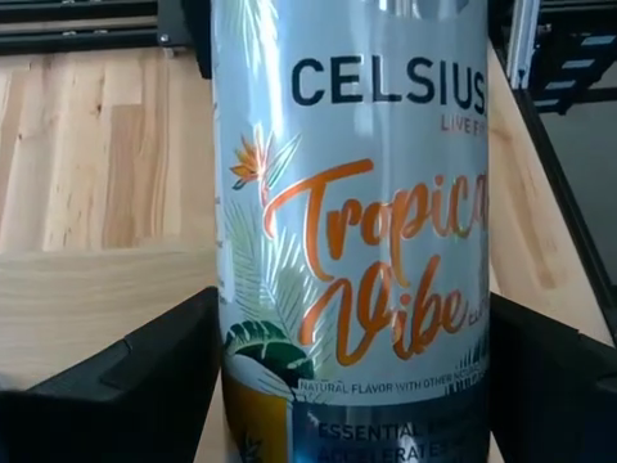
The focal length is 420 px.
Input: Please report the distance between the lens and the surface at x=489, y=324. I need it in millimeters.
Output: 83 mm
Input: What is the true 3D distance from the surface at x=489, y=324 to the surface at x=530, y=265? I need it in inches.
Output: 15.3 in
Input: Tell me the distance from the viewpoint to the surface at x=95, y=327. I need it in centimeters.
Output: 23.0 cm
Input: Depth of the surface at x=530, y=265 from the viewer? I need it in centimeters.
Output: 42.3 cm
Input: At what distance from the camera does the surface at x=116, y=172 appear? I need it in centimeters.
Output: 43.5 cm
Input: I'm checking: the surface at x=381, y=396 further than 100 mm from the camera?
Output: no
